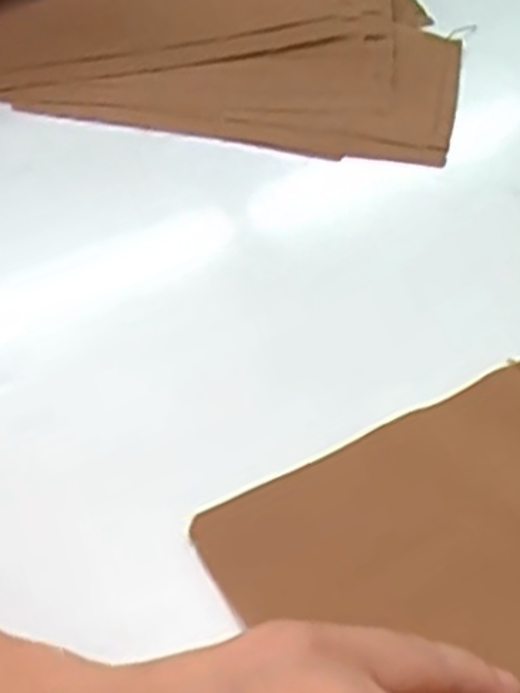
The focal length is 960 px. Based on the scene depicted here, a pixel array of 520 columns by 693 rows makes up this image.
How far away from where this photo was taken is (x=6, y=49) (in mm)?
469

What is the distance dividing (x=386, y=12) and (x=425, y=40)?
2.5 centimetres

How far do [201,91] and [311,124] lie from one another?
0.059 meters

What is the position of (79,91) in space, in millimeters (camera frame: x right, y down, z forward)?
(-89, -126, 459)

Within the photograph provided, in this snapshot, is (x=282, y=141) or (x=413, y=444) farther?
(x=282, y=141)

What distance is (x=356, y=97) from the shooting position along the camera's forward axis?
45.3 cm

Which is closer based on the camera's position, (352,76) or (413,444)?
(413,444)

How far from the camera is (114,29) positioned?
1.565 ft

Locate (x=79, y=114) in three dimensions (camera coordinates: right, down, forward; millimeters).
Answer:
(-87, -112, 452)

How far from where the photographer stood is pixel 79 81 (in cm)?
46.3

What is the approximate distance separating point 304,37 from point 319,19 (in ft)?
0.047

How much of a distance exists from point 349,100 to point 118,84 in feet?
0.378

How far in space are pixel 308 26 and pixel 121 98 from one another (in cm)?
10.3

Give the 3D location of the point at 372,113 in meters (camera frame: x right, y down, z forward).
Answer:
(0.053, -0.110, 0.445)

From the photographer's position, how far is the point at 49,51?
18.49 inches

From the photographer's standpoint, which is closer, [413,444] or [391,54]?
[413,444]

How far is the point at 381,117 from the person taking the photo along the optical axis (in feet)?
1.451

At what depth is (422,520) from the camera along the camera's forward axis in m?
0.299

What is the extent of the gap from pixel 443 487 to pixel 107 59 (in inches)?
11.14

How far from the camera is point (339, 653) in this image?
0.712 feet

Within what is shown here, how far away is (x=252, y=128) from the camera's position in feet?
1.465
